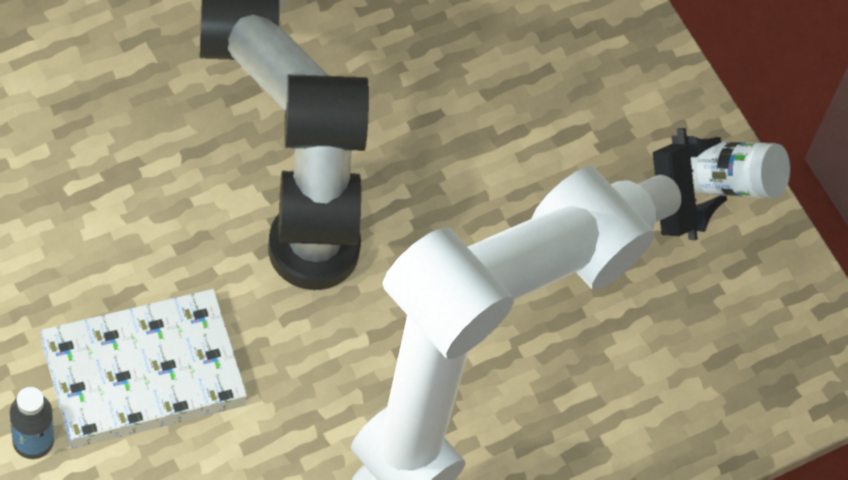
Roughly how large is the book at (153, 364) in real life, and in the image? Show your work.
Actual size ≈ 21.9 cm
Opposite edges: (55, 389), (230, 346)
Apparent size = √((230 - 55)² + (389 - 346)²) = 180 px
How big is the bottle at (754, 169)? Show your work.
Actual size ≈ 11.0 cm
Opposite edges: (692, 167), (789, 171)
Apparent size = √((789 - 692)² + (171 - 167)²) = 97 px
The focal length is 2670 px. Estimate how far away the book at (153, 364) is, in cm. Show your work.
Depth = focal length × actual size / apparent size = 2670 × 21.9 / 180 = 324.8 cm
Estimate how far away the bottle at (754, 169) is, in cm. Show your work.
Depth = focal length × actual size / apparent size = 2670 × 11.0 / 97 = 302.8 cm
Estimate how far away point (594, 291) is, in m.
3.398
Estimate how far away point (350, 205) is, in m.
3.243
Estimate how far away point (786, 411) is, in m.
3.348
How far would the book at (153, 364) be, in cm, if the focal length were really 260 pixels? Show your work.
Depth = focal length × actual size / apparent size = 260 × 21.9 / 180 = 31.6 cm
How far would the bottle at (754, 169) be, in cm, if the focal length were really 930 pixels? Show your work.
Depth = focal length × actual size / apparent size = 930 × 11.0 / 97 = 105.5 cm
